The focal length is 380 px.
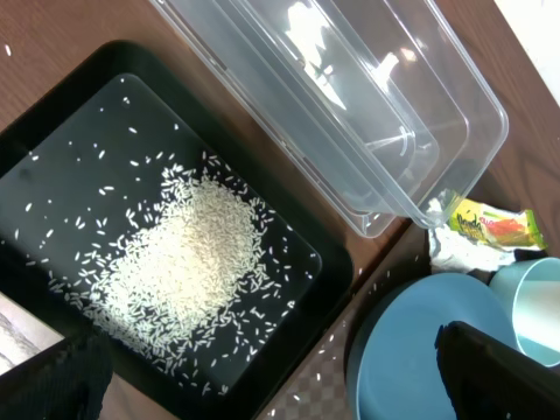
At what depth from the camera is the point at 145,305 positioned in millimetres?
301

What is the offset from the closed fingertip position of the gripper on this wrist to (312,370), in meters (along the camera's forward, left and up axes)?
(0.264, -0.034, -0.118)

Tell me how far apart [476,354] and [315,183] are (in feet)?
0.951

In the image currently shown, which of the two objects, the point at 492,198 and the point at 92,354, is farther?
the point at 492,198

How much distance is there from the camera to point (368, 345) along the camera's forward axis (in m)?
0.349

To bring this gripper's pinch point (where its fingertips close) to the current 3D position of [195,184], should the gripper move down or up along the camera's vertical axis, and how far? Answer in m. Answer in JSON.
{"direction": "up", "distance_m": 0.055}

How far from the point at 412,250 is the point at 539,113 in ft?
0.913

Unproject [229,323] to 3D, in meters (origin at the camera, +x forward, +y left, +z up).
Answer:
(0.328, 0.044, -0.099)

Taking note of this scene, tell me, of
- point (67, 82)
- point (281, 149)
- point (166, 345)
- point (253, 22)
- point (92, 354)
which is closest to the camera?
point (92, 354)

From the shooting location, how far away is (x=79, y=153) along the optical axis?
285 millimetres

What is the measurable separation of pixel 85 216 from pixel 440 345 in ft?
0.892

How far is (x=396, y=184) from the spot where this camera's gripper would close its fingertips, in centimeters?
20.6

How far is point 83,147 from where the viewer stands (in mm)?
286

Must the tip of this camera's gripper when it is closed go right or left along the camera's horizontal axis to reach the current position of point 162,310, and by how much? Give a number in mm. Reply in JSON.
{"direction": "left", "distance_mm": 93}

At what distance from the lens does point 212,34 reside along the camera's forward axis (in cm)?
31.4

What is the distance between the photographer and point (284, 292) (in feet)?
1.145

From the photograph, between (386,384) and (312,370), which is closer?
(312,370)

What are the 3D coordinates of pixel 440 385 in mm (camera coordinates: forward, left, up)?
(417, -176, -193)

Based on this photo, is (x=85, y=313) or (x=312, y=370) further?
(x=312, y=370)

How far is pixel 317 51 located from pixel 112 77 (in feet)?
0.620

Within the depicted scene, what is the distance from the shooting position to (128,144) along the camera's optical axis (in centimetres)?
29.8

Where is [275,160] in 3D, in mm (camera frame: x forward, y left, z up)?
(348, 4, 45)

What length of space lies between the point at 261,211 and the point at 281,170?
0.139 feet

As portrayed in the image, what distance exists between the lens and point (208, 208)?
0.322 metres

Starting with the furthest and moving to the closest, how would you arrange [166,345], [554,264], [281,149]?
[554,264] > [281,149] > [166,345]

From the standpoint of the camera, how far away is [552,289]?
39.0 centimetres

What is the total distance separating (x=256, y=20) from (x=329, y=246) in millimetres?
210
